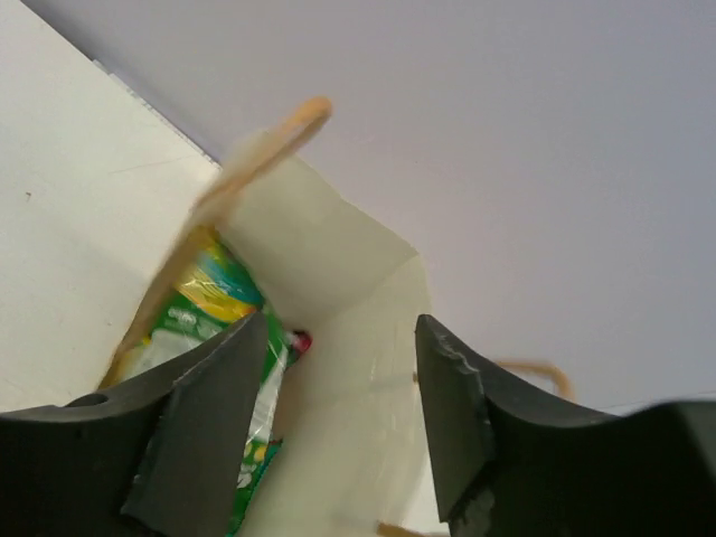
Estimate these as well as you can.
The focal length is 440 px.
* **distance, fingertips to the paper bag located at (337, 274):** 16.5 cm.
